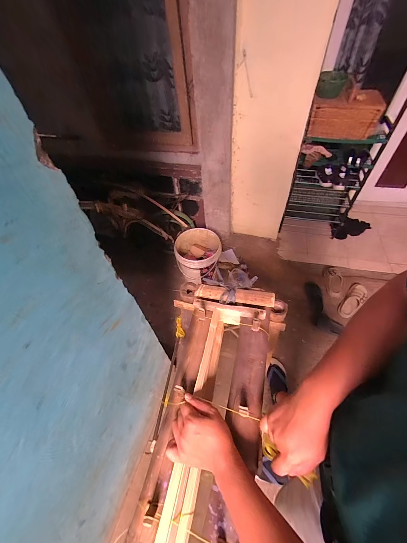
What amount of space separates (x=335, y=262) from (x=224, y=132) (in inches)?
50.94

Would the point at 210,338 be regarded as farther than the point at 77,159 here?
No

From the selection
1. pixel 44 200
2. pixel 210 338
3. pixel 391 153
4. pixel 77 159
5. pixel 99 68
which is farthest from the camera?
pixel 391 153

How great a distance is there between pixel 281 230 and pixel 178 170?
101.2cm

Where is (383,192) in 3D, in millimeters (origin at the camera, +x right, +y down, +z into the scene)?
(1620, -706, 2037)

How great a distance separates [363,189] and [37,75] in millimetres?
2426

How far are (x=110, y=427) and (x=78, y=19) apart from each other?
1829 millimetres

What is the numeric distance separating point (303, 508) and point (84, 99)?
76.36 inches

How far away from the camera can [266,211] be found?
70.22 inches

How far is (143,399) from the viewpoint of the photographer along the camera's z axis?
1003mm

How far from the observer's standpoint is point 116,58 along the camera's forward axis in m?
1.225

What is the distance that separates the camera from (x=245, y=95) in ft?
3.819

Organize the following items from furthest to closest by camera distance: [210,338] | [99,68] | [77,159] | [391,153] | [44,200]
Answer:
[391,153], [77,159], [99,68], [210,338], [44,200]

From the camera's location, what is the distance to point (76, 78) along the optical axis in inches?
49.68

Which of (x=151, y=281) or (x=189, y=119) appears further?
(x=151, y=281)

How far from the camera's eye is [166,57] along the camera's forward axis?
1174 millimetres

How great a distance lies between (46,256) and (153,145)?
1.321m

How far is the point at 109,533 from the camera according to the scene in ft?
3.217

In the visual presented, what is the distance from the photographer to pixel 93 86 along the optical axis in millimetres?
1310

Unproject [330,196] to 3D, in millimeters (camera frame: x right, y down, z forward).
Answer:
(1031, -608, 1847)

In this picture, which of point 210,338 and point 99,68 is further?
point 99,68

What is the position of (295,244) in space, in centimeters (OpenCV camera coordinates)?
(80.4, -24.0, 198.2)

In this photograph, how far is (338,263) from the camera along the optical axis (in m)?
1.792
